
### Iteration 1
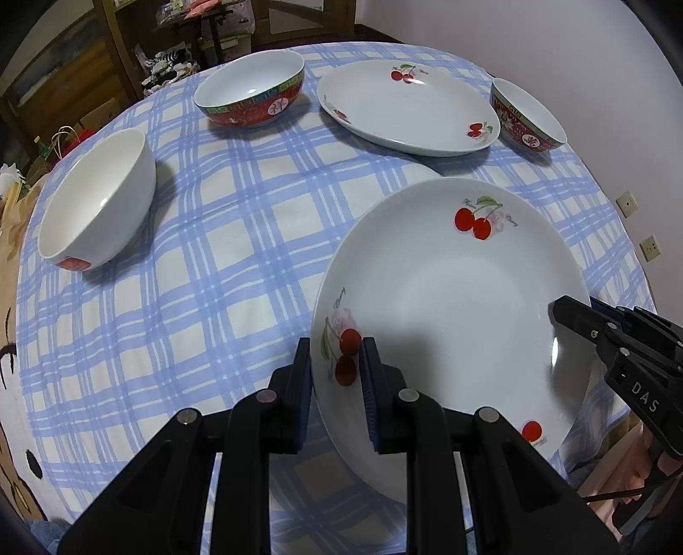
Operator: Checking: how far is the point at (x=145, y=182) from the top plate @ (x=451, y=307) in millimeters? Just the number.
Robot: 229
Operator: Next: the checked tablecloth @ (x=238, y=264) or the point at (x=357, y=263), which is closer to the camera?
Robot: point at (x=357, y=263)
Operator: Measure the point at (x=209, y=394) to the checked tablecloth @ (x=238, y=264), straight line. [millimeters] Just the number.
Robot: 87

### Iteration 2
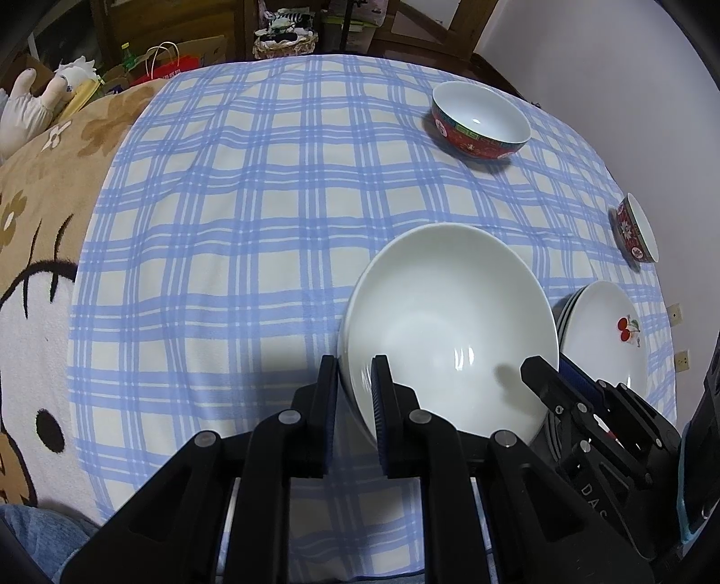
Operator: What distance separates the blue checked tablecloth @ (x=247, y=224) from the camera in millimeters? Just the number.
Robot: 186
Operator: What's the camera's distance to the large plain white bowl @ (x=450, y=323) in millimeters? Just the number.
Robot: 174
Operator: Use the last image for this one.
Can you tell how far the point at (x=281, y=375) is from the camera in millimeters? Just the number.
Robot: 159
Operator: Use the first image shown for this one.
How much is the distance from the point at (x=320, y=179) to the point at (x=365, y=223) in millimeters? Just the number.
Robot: 75
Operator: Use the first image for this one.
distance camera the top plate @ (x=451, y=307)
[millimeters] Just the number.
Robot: 146
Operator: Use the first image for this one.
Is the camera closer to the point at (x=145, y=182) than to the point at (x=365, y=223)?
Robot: no
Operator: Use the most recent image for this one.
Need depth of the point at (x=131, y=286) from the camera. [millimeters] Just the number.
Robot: 157
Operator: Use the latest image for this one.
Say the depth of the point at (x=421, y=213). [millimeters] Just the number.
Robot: 208
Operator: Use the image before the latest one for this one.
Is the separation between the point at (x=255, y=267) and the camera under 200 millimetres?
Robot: yes
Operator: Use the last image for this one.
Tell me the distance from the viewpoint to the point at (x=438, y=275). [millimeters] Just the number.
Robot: 162
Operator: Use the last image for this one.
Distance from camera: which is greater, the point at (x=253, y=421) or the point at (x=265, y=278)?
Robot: point at (x=265, y=278)
